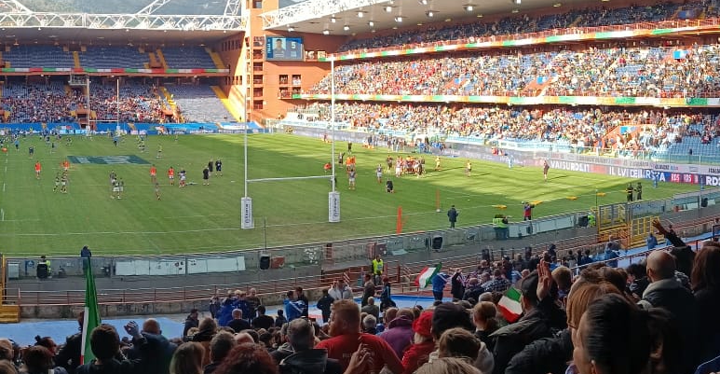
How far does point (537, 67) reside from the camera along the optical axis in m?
73.2

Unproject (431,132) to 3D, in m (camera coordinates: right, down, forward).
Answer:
(5.33, -4.16, 71.58)

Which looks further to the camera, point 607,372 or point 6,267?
point 6,267

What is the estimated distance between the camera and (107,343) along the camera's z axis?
7353mm

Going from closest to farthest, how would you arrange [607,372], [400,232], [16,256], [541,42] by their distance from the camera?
[607,372]
[16,256]
[400,232]
[541,42]

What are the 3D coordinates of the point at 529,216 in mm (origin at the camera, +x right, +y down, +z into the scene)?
(5722, 1018, 32519)

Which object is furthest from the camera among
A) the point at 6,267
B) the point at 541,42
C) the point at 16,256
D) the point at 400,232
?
the point at 541,42

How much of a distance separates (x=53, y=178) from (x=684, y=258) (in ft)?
132

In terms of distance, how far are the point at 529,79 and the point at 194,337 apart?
65002mm

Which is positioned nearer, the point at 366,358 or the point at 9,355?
the point at 366,358

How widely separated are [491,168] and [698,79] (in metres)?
17.3

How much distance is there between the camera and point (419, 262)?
27.2 meters

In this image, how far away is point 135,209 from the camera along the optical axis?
36402 millimetres

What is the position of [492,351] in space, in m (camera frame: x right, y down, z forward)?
(0.85, 1.08, 6.22)

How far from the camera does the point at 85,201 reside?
125 ft

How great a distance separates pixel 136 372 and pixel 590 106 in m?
64.0

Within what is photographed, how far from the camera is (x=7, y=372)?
4.47 metres

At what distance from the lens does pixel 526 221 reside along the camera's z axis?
30.3 m

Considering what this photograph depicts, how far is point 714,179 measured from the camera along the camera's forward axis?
1754 inches

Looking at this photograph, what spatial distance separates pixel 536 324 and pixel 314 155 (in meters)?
55.1

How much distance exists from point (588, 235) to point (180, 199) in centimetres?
1740

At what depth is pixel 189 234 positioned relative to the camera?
31.6 metres

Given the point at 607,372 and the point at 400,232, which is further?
the point at 400,232
